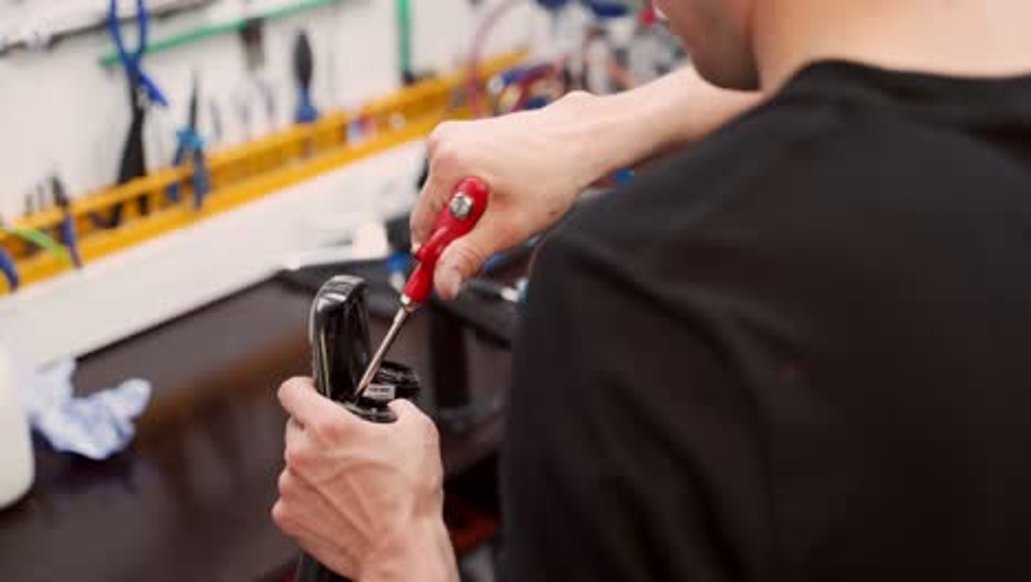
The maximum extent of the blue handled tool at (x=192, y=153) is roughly 0.5 feet.
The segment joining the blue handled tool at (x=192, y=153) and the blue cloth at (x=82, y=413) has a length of 1.1 feet.
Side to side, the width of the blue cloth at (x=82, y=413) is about 0.4 feet.
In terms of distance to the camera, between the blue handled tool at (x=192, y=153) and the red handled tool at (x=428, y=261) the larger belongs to the blue handled tool.
